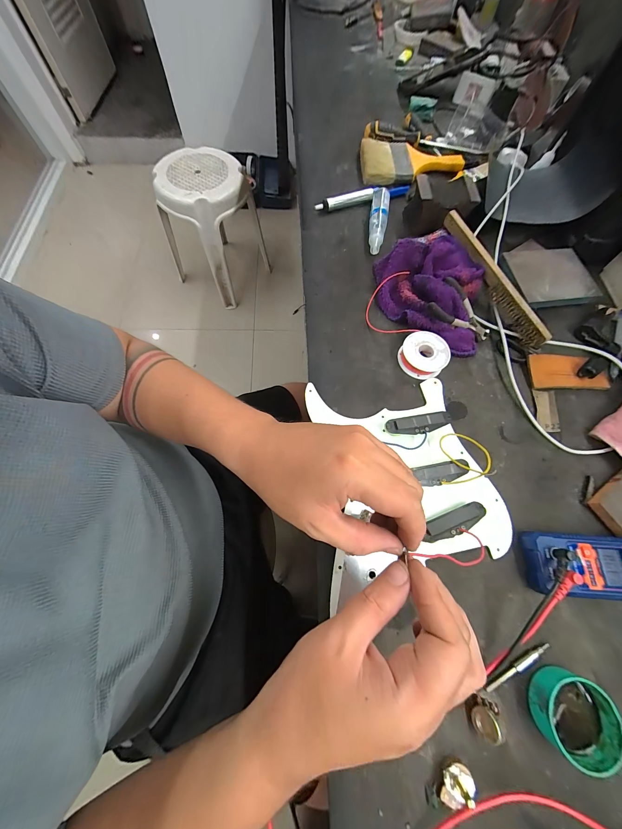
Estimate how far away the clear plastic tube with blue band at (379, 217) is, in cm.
46.8
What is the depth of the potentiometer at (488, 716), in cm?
24.2
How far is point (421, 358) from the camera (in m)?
0.367
